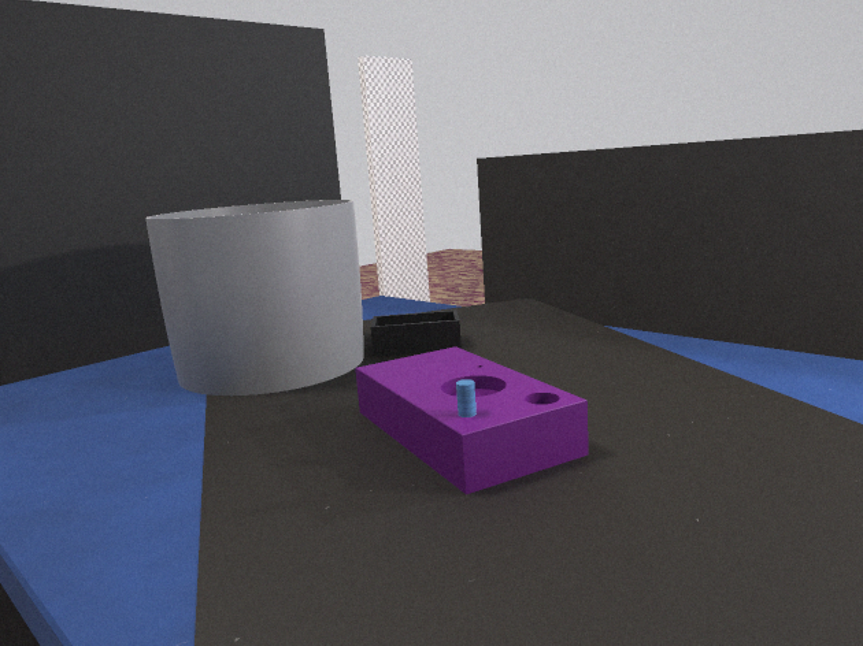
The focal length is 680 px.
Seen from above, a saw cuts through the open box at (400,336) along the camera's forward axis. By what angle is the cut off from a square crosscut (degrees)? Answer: 2
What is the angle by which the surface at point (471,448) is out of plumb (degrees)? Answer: 0
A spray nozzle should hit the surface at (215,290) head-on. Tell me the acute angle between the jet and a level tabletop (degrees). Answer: 1
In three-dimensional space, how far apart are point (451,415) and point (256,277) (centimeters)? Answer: 22
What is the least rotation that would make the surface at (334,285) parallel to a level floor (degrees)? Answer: 88
